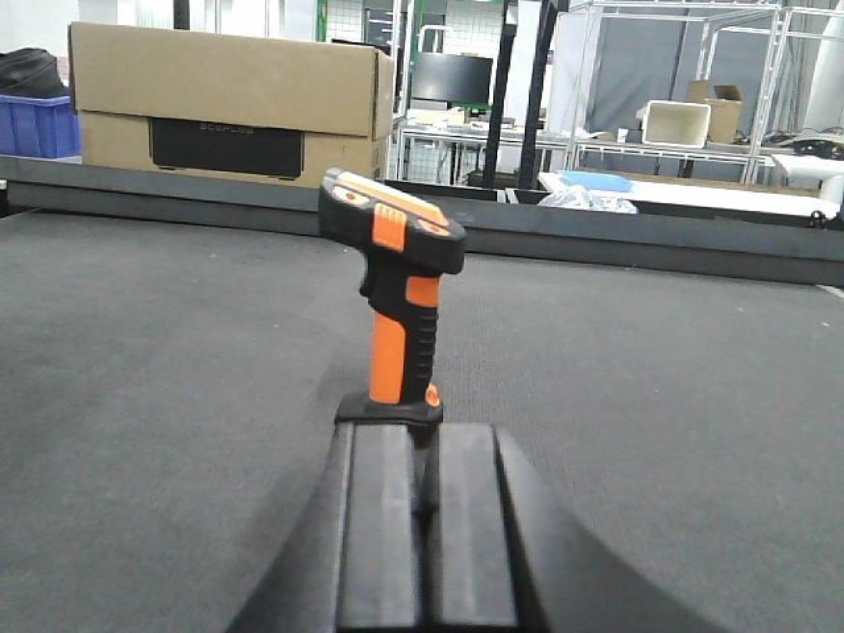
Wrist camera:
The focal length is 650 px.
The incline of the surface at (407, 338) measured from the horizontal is 88 deg.
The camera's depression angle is 20 deg.
